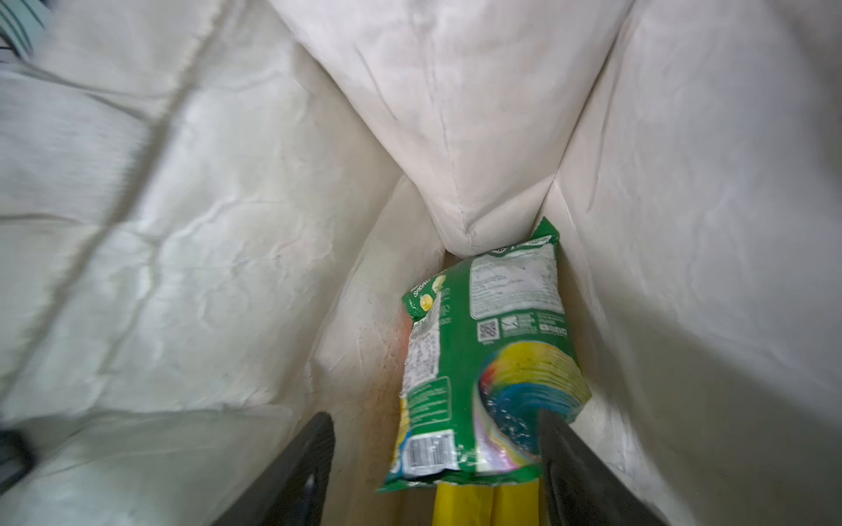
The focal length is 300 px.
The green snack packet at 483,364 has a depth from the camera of 16.8 centimeters.
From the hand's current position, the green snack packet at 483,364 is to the right.
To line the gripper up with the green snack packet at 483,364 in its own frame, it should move 3.1 centimeters to the right and 3.8 centimeters down.
